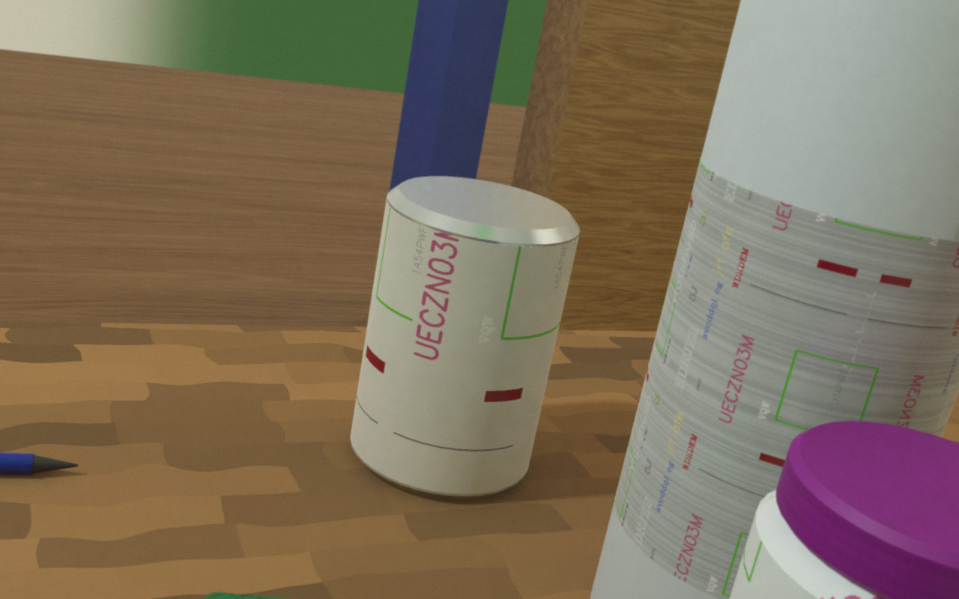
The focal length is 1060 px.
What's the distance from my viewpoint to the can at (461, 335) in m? 0.380 m
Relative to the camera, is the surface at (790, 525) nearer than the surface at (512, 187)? Yes
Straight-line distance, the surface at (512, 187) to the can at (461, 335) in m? 0.079 m
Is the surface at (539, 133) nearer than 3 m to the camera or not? Yes
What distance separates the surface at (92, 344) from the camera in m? 0.480 m
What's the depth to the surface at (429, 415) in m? 0.392 m
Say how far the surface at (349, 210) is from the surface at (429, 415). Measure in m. 2.614 m
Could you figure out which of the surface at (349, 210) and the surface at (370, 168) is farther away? The surface at (370, 168)
